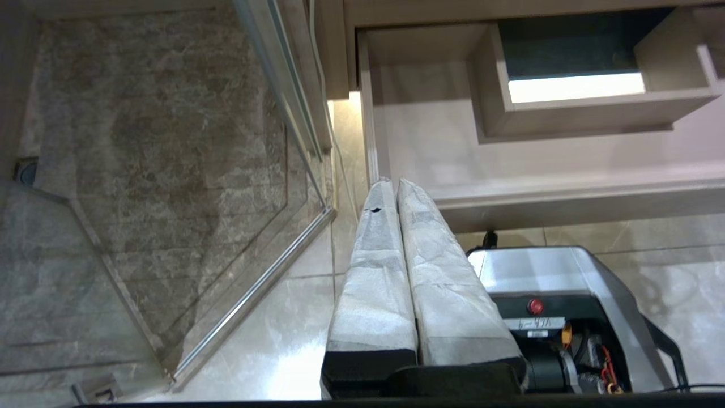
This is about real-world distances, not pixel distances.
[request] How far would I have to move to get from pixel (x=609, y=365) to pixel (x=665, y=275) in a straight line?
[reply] 0.424 metres.
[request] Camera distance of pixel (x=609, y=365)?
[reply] 0.715 metres.
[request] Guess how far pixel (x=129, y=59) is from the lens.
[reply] 1.081 metres.
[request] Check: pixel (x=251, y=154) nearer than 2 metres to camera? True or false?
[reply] True.
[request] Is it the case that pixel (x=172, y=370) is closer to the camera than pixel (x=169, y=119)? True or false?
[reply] True.
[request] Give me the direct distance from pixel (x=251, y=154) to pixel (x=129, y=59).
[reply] 0.480 metres.
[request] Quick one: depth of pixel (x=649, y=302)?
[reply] 0.945 metres.
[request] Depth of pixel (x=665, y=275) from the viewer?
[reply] 0.963 metres.
